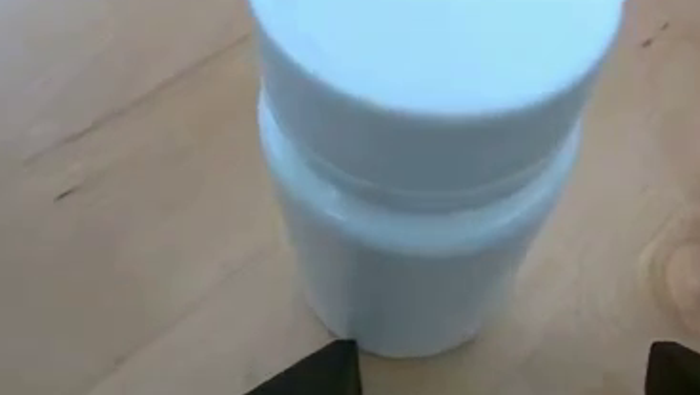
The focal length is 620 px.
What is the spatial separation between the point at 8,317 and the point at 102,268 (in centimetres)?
2.1

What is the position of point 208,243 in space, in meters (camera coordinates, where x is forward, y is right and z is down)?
(0.152, -0.033, 0.011)

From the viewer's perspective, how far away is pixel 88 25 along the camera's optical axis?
177 mm

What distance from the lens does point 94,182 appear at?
0.158 m

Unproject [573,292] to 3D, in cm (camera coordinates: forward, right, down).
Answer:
(13.9, 5.3, 2.2)

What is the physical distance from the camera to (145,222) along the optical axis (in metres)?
0.153

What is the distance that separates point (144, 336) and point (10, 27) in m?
0.092

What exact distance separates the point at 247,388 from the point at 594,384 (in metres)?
0.078

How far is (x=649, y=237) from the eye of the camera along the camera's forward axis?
0.472 feet

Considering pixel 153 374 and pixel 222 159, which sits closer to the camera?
pixel 153 374

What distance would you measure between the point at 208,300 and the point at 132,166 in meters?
0.040

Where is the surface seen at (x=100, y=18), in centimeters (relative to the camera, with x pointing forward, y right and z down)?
(17.8, -6.6, -4.7)

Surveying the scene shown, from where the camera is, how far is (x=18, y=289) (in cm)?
14.5

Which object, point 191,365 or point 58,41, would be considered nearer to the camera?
point 191,365

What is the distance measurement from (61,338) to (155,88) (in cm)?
6.7

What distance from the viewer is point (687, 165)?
0.153 metres

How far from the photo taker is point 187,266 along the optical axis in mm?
149

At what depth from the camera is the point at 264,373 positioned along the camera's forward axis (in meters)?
0.138

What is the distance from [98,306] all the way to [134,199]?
2.7 centimetres

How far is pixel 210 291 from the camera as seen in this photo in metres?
0.147
